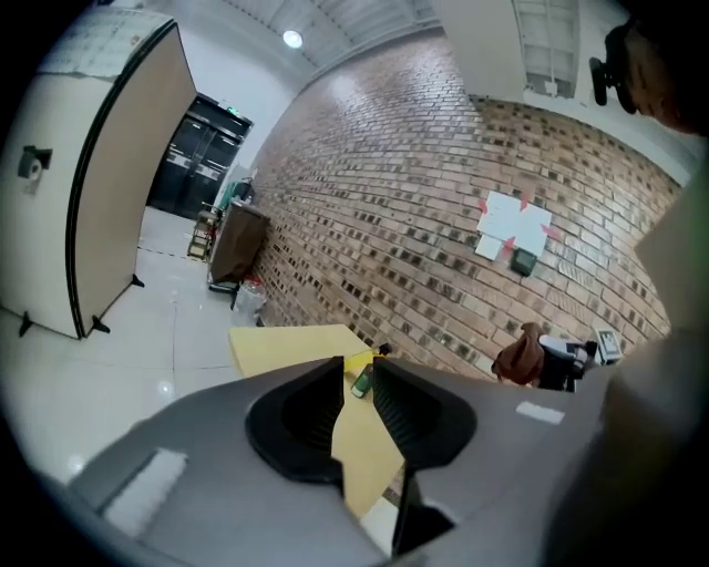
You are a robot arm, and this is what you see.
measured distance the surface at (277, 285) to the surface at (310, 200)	84.1 centimeters
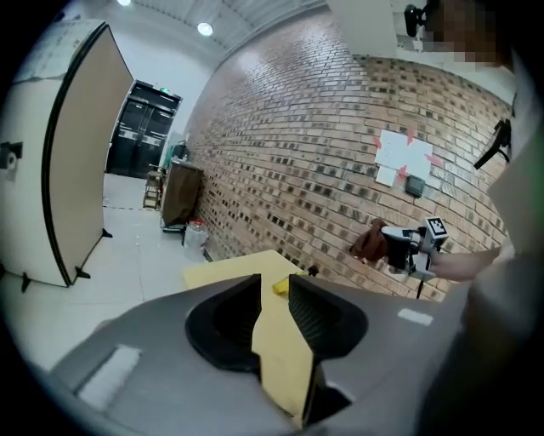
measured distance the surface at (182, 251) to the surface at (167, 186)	87.0 centimeters
